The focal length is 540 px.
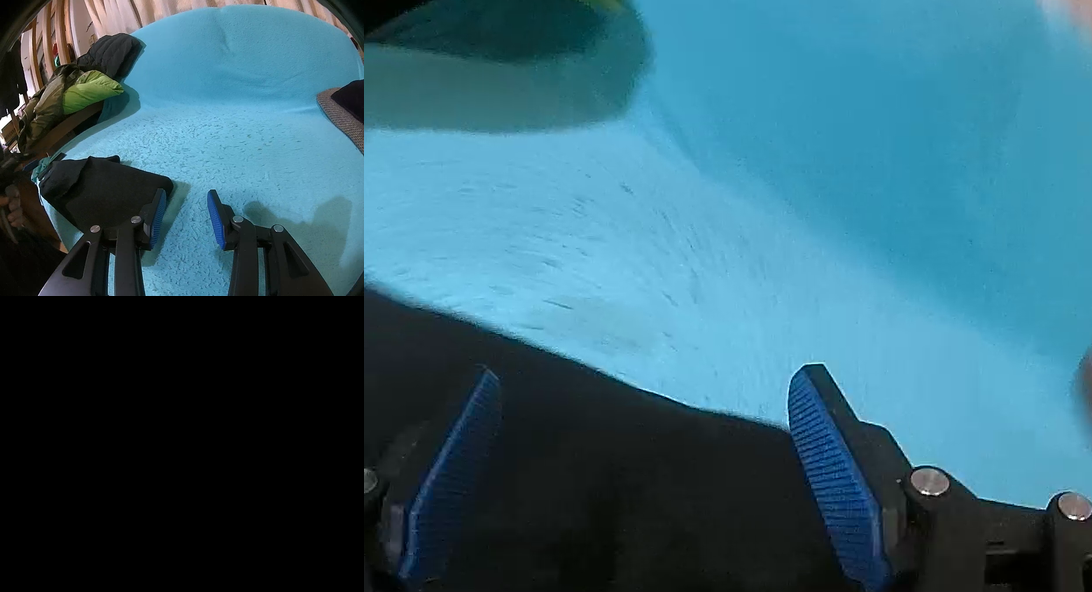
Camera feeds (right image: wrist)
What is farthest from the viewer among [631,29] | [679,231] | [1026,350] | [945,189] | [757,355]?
[1026,350]

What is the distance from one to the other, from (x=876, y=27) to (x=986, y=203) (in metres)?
0.27

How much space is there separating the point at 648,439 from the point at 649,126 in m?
0.46

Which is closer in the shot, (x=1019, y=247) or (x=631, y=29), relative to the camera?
(x=631, y=29)

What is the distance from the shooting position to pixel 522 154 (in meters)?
0.39

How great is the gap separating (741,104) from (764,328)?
32.2 cm

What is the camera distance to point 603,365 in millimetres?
267

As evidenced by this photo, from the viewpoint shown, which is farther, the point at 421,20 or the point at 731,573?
the point at 421,20

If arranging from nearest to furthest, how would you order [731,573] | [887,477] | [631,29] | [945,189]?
1. [887,477]
2. [731,573]
3. [631,29]
4. [945,189]

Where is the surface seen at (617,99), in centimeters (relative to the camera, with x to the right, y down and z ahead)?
(-12.5, -22.6, 58.5)

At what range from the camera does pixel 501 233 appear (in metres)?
0.30

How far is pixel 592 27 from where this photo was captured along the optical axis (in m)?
0.55

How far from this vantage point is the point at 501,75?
1.661 ft

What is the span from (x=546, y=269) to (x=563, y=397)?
0.365 ft

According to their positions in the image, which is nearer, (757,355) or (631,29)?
(757,355)

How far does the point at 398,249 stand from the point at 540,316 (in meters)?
0.08

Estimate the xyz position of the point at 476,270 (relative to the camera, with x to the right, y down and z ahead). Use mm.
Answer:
(-132, -12, 263)

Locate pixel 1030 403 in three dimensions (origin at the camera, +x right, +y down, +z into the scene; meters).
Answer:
(0.378, 0.141, 0.590)

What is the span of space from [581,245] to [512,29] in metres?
0.37

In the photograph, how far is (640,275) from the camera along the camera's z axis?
35.1 centimetres

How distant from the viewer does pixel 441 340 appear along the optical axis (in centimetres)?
20.4

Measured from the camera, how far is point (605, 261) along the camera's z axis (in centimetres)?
34.0

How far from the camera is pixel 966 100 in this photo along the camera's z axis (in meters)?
0.61
